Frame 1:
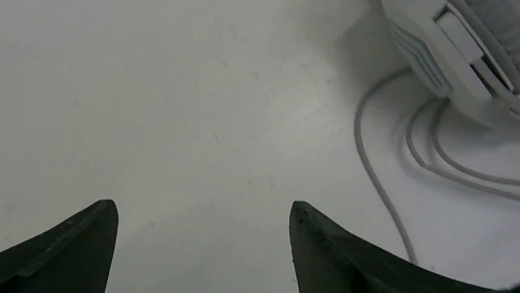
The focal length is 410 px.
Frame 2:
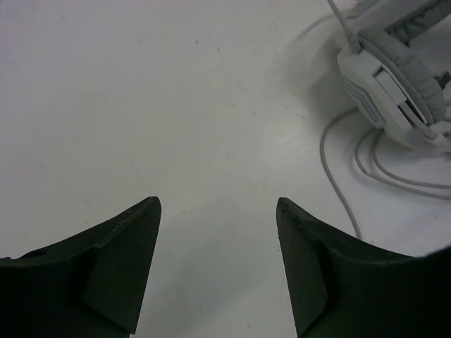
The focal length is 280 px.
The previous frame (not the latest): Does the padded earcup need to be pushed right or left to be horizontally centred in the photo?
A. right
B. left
B
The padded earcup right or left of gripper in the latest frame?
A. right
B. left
A
